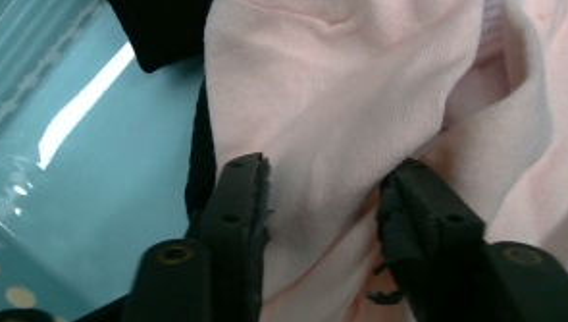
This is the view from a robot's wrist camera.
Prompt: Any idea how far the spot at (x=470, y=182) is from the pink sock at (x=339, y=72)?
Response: ~3.9cm

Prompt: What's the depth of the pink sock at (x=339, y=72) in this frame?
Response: ~10.0cm

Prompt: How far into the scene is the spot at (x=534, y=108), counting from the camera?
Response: ~8.6cm

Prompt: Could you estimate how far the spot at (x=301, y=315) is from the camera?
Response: ~9.8cm

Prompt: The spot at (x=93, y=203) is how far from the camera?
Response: ~14.9cm

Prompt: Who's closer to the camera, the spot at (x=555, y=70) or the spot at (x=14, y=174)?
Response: The spot at (x=555, y=70)

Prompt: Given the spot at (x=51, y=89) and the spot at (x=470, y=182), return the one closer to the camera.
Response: The spot at (x=470, y=182)

